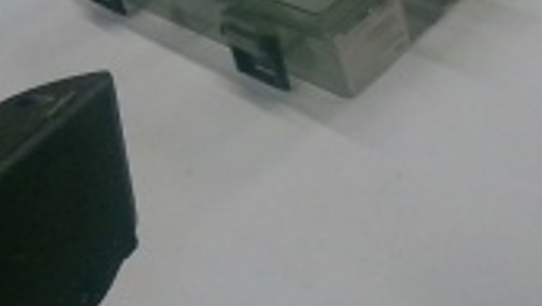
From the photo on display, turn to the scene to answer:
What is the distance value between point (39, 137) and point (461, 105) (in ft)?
0.592

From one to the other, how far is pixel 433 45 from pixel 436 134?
0.166ft

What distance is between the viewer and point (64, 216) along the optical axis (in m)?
0.083

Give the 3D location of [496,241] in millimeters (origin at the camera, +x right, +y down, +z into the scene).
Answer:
(65, 26, 191)

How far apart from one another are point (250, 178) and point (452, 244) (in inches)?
3.10

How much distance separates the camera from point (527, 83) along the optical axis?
23.1 cm

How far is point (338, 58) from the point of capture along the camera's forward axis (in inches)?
9.43

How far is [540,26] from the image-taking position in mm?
250

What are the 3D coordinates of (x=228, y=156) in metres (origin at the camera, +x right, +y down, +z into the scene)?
(-0.014, 0.001, 0.256)

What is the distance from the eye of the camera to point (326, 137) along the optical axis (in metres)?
0.247

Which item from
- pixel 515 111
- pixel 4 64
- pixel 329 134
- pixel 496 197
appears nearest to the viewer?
pixel 496 197

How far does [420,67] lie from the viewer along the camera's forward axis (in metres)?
0.257

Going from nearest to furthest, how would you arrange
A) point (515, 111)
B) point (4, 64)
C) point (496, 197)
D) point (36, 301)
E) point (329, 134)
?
point (36, 301)
point (496, 197)
point (515, 111)
point (329, 134)
point (4, 64)

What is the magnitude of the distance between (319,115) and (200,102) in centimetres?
5.3

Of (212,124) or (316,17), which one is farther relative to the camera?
(212,124)

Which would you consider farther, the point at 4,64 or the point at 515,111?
the point at 4,64

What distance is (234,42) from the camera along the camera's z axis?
0.264m

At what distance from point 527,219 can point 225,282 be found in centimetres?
9.3

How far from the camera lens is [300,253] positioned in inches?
8.39

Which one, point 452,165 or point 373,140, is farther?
point 373,140

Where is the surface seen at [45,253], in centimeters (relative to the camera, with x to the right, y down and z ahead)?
(-2.3, 1.1, 8.0)

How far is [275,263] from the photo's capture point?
21.4cm

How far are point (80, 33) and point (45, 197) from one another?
28.5 centimetres
